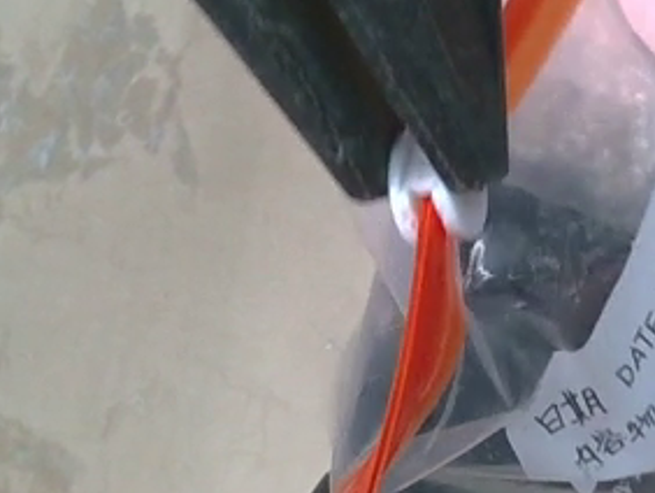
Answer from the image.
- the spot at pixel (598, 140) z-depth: 16.8cm
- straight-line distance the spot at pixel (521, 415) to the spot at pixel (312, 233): 25.5cm
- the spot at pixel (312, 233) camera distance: 40.7cm
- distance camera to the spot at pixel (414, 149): 11.5cm
